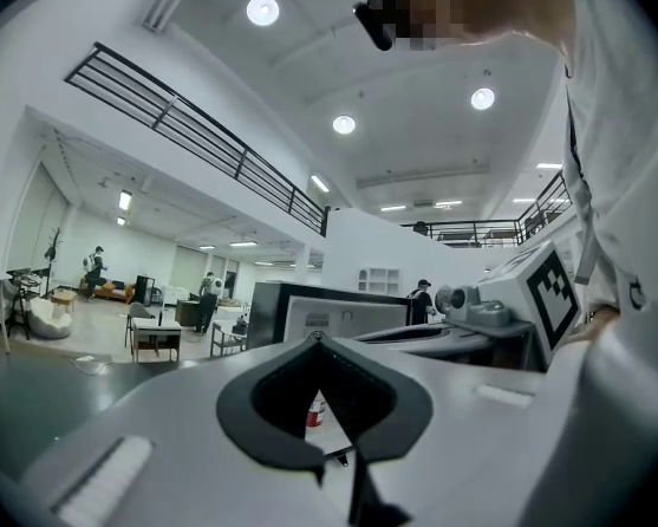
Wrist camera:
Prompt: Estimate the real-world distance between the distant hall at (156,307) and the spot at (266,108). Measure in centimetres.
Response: 728.3 cm

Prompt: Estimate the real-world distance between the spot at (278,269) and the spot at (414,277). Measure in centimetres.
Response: 588.1 cm

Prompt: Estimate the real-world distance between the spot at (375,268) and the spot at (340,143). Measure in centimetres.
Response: 421.7 cm

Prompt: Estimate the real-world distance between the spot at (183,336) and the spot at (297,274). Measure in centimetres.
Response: 321.6 cm

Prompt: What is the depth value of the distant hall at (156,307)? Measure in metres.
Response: 4.746 m

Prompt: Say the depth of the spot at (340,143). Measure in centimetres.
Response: 515.1 cm

